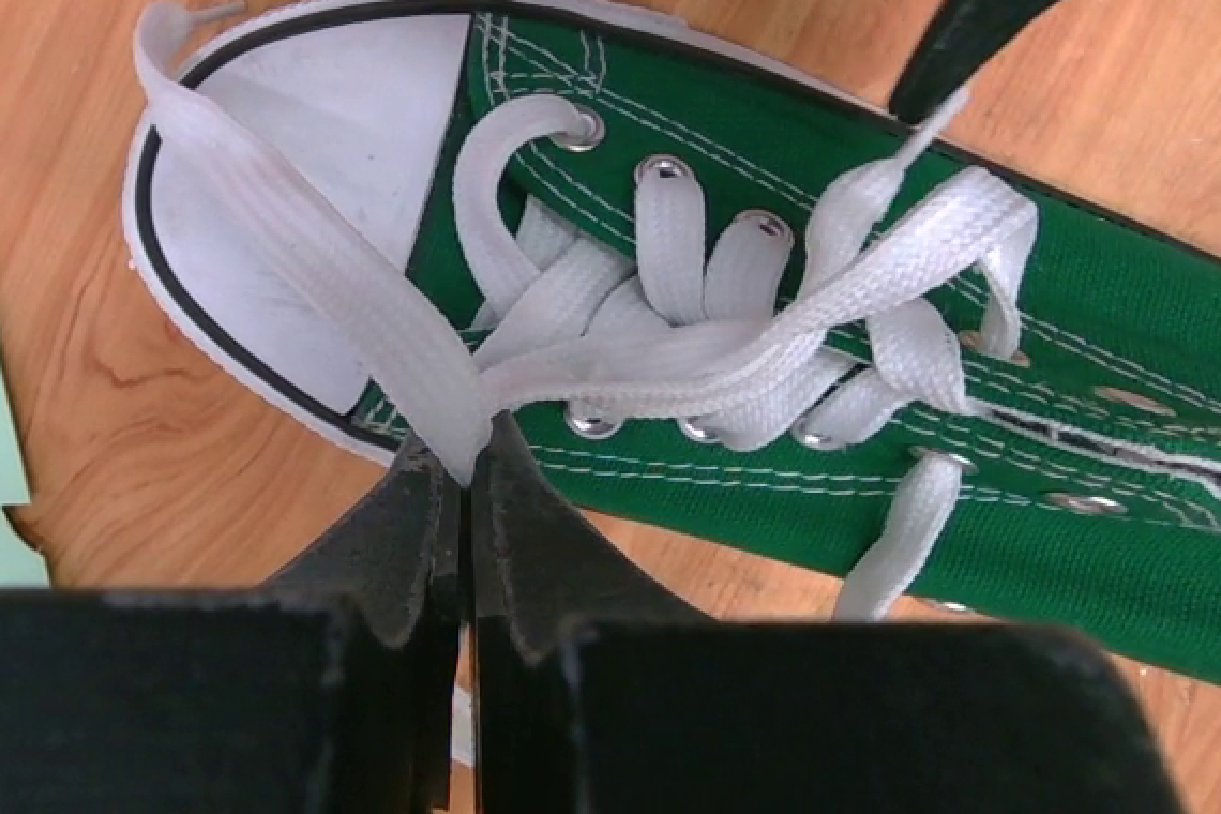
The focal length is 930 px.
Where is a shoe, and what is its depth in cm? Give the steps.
Pixel: (495, 200)
Edge pixels: (707, 536), (833, 88)
Span in pixels = sqrt((833 - 707)^2 + (536 - 88)^2) = 465 px
Physical span: about 7.8 cm
Depth = focal length * physical span / span in pixels = 930 * 7.8 / 465 = 15.6 cm
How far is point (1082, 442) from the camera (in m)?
0.119
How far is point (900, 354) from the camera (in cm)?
11.8
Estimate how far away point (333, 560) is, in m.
0.086
